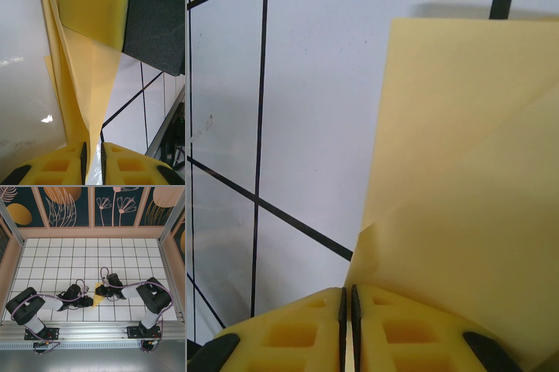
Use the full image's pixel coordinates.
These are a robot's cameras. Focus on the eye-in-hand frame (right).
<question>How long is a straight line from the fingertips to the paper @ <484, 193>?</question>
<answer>Roughly 52 mm.</answer>
